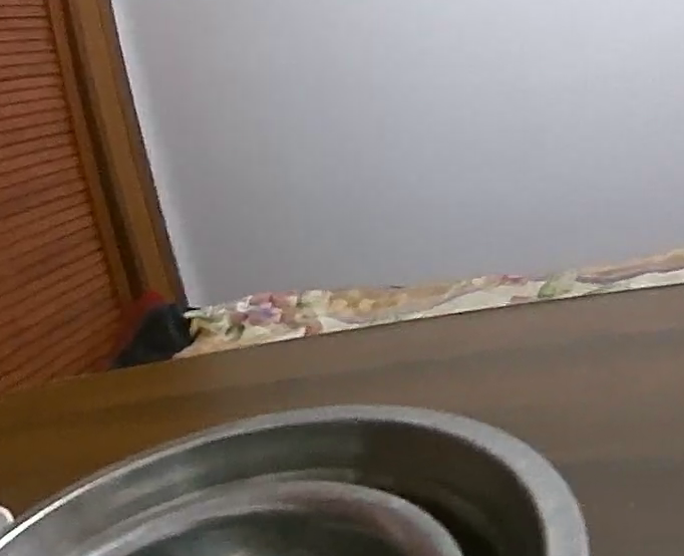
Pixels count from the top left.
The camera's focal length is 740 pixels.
distance camera the small bowl at pixel (378, 551)
0.5 ft
Which object, the spot at (664, 353) or the large bowl at pixel (518, 492), has more distance to the camera?
The spot at (664, 353)
What's the depth of the spot at (97, 17) in this frame?
7.6 ft
Along the viewing direction, how far away is the spot at (460, 153)?
7.1 ft
Which object has the greater depth, the spot at (37, 374) or the spot at (203, 128)?
The spot at (203, 128)
The spot at (658, 203) is how far from the camera?
6.6 ft
